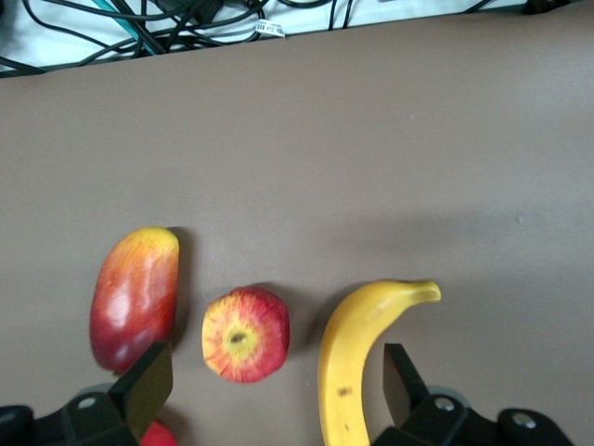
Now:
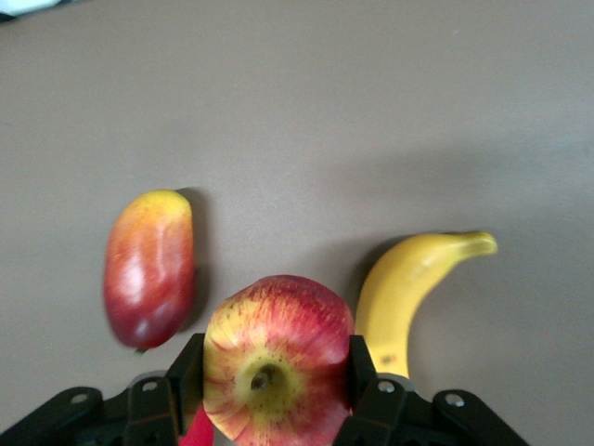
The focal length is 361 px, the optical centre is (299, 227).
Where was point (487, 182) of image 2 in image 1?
[436, 240]
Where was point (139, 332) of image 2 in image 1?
[119, 355]
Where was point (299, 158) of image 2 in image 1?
[278, 208]
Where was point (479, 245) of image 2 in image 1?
[426, 293]
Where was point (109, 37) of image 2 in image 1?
[122, 93]
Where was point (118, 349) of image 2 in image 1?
[96, 372]
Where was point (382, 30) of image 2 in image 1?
[354, 109]
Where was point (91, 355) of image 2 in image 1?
[66, 378]
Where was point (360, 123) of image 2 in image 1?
[332, 182]
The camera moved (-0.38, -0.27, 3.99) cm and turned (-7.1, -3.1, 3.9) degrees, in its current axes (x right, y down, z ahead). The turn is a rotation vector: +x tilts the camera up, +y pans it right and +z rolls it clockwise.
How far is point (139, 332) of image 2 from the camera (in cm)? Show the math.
Same point in image 1: (119, 355)
Lens distortion: small
With the camera's turn undone = (119, 355) rotated by (7.1, 3.1, -3.9) degrees = (156, 315)
Parallax in x = 156 - 139 = 17 px
Pixels from centre = 156 - 299 = -143 px
Depth = (focal length * move right - pixels from centre * move ahead) / parallax = (361 * (-0.38) - (-143) * 3.99) / 17 = (-137.18 - (-570.57)) / 17 = 433.39 / 17 = 25.5 cm
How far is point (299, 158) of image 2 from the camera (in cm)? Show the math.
Same point in image 1: (278, 208)
Lens distortion: small
With the camera's turn undone = (278, 208) rotated by (7.1, 3.1, -3.9) degrees = (295, 164)
Parallax in y = 164 - 158 = 6 px, too small to triangulate
Depth ≈ 28.1 cm
